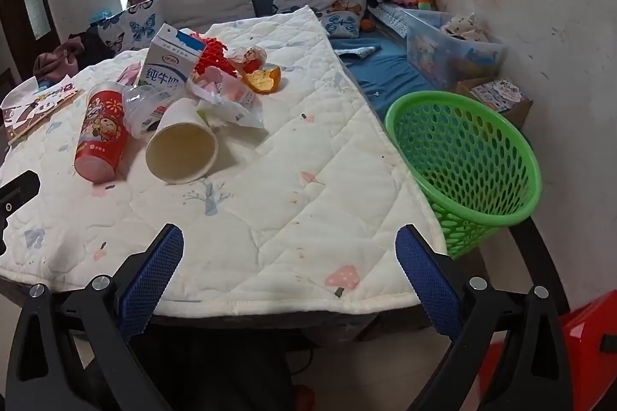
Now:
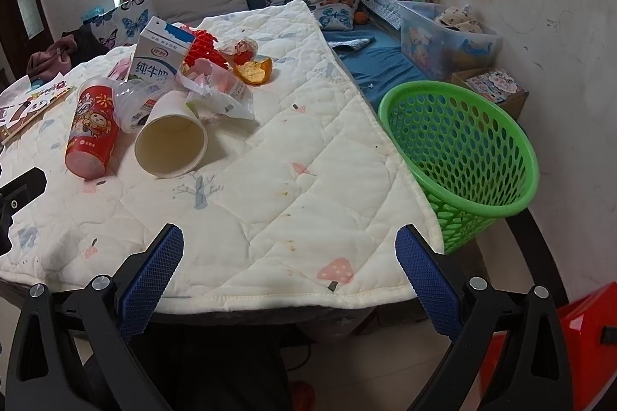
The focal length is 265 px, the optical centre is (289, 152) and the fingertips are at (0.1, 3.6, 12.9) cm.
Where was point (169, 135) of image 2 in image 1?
[179, 142]
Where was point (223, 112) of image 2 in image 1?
[234, 121]
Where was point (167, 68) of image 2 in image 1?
[177, 75]
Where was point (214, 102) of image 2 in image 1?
[225, 111]
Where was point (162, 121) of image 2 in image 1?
[174, 128]
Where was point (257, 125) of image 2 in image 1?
[267, 133]
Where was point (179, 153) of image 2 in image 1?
[189, 160]
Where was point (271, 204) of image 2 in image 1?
[280, 212]
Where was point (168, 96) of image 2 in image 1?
[179, 104]
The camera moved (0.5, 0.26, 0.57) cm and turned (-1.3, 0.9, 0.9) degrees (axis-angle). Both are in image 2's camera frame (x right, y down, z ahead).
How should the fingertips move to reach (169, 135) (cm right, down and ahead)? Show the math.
In image 1: (179, 142)
Lens distortion: small
Without the rotation = (179, 142) rotated by (1.3, -0.9, -0.9) degrees = (174, 138)
Shift in x = 174 - 169 = 5 px, too small to triangulate
Depth by eye ≈ 24.6 cm
Right of the camera ≈ -12.1 cm
Down from the camera ≈ -1.7 cm
Offset = (right, down, depth) - fingertips = (-12.1, -1.7, 24.6) - (0.1, 3.6, 12.9) = (-12.2, -5.3, 11.7) cm
Between the fingers? no
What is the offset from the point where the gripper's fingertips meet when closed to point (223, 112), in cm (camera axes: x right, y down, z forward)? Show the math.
In image 1: (234, 121)
Lens distortion: small
Without the rotation = (234, 121) rotated by (1.3, -0.9, -0.9) degrees = (229, 116)
Shift in x = 229 - 223 = 6 px, too small to triangulate
Depth by eye ≈ 26.0 cm
Right of the camera = (x - centre x) · depth / focal length = (223 - 289) · 26.0 / 265 = -6.5 cm
Down from the camera = (y - centre y) · depth / focal length = (112 - 152) · 26.0 / 265 = -3.9 cm
Offset = (right, down, depth) - fingertips = (-6.5, -3.9, 26.0) - (0.1, 3.6, 12.9) = (-6.6, -7.5, 13.1) cm
Between the fingers? no
